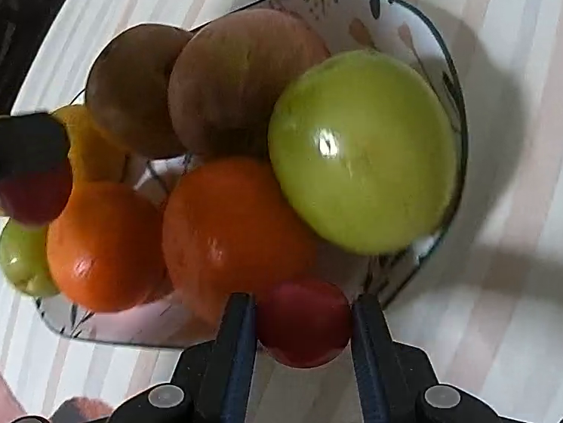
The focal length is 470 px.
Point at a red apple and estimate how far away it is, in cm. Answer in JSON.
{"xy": [303, 317], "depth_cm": 11.7}
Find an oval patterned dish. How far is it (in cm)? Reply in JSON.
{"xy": [349, 14], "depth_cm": 19.2}
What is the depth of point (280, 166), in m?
0.14
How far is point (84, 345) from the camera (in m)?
0.26
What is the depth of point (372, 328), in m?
0.10
